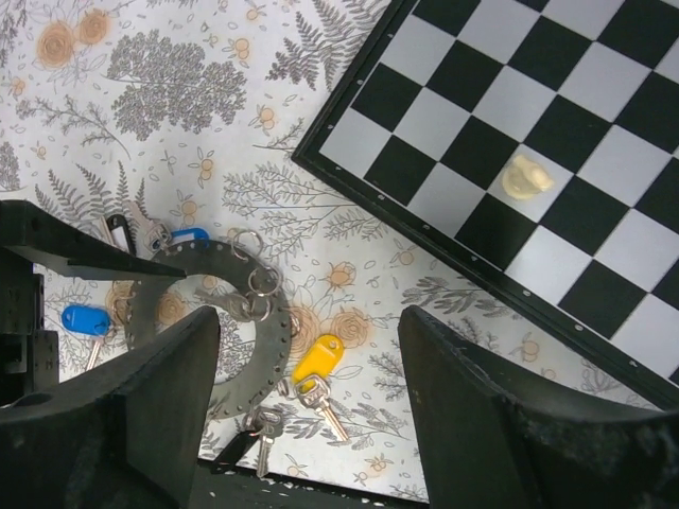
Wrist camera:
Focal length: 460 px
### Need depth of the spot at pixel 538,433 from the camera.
about 5.9 cm

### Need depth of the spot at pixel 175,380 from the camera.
about 9.9 cm

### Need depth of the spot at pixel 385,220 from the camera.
about 30.6 cm

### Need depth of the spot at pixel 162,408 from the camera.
about 9.1 cm

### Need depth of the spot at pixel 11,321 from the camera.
about 20.6 cm

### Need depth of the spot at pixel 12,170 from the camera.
about 39.6 cm

